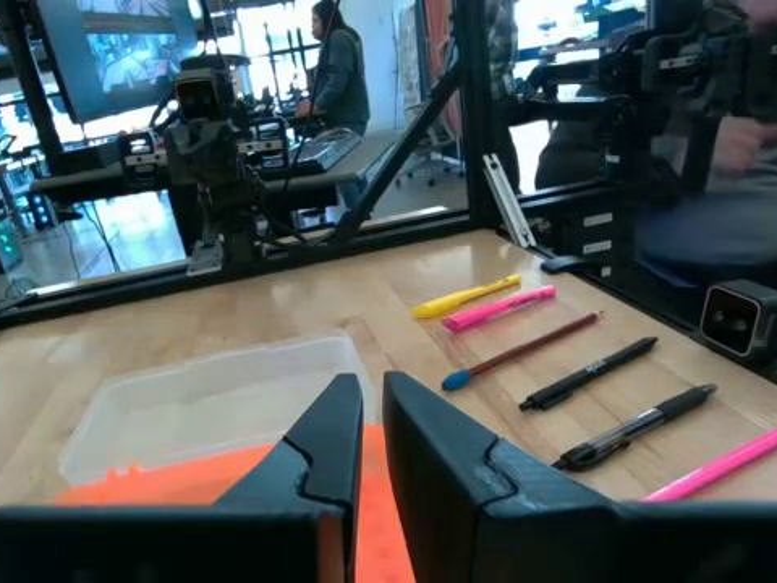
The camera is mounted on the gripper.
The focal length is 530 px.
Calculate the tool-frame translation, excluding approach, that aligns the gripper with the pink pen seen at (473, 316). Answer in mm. The alignment correction needed for the pink pen seen at (473, 316) in the tool frame is 138 mm right and 135 mm down.
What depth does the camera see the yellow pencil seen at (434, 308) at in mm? The depth is 541 mm.
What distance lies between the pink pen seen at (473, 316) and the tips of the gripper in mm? Close to 419 mm.
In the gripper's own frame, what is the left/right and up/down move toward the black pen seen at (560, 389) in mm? The offset is 166 mm right and 138 mm down.
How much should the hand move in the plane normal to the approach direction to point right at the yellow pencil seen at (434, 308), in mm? In the gripper frame, pointing the fingers straight at the yellow pencil seen at (434, 308) calls for a shift of 108 mm right and 141 mm down.
